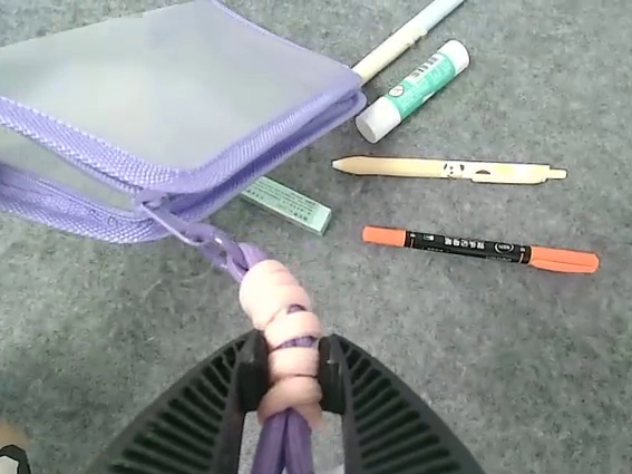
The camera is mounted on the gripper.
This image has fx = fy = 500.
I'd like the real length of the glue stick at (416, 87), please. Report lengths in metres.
0.093m

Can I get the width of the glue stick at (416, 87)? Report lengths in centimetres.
2.0cm

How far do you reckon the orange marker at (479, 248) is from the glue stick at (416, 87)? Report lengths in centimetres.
11.2cm

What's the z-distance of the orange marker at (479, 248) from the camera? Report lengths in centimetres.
30.8cm

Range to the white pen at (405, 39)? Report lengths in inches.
13.7in

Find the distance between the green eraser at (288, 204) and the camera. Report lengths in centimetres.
30.7cm

